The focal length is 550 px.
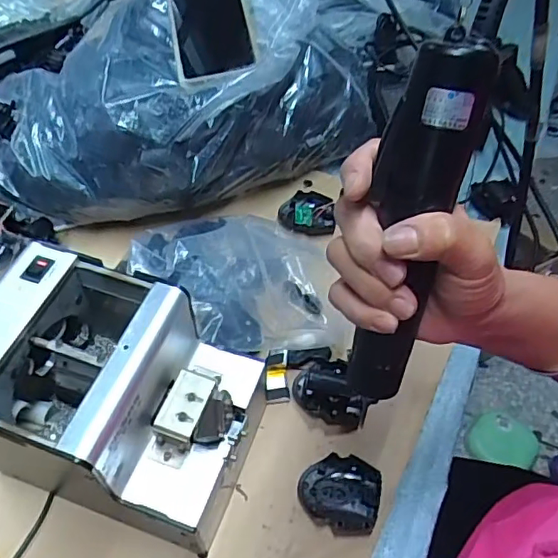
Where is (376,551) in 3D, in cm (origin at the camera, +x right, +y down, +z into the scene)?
(7.0, 19.7, 39.9)

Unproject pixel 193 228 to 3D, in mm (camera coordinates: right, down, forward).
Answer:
(-88, -51, 565)

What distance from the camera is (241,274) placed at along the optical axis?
1.663 feet

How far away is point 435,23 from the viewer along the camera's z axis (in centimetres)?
67.0

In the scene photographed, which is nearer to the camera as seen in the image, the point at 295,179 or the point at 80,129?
the point at 80,129

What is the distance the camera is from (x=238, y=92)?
0.500 metres

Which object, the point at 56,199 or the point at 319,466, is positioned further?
the point at 56,199

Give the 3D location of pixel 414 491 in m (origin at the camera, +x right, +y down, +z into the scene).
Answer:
(0.105, 0.164, 0.427)

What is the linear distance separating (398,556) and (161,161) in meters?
0.375

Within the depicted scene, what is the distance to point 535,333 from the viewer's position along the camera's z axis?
13.49 inches

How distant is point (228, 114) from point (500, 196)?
0.293m

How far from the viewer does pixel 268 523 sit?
410mm

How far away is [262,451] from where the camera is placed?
0.445m

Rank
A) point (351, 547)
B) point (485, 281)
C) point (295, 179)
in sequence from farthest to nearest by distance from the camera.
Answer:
1. point (295, 179)
2. point (351, 547)
3. point (485, 281)

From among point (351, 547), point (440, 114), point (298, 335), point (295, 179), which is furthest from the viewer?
point (295, 179)

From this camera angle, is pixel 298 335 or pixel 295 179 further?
pixel 295 179

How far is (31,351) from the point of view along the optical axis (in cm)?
36.6

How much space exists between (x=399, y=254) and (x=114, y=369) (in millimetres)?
181

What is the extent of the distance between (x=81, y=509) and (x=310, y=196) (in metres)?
0.367

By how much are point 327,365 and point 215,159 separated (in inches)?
8.63

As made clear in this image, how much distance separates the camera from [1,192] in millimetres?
581

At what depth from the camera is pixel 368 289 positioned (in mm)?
290

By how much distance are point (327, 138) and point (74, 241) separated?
0.294 meters
